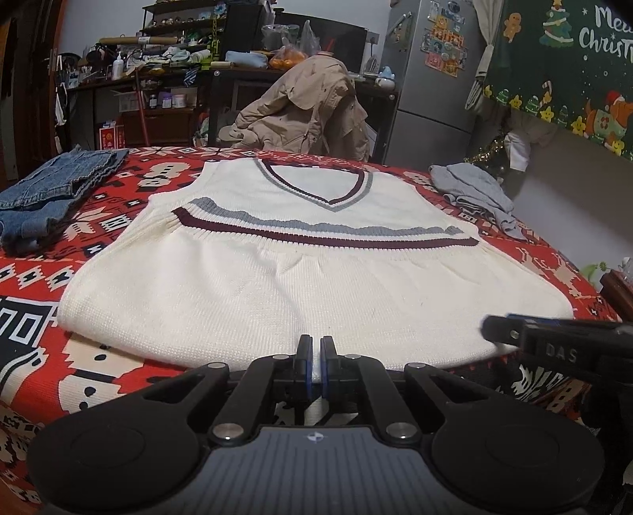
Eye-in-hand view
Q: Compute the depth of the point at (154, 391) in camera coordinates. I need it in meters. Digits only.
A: 0.071
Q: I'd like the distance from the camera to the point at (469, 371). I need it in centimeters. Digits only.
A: 17.9
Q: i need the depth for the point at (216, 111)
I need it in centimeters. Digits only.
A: 136.2
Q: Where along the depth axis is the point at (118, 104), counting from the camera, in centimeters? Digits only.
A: 132.2
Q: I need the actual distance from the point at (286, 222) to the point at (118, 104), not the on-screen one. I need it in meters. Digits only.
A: 1.924
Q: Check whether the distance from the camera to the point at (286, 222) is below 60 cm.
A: Yes
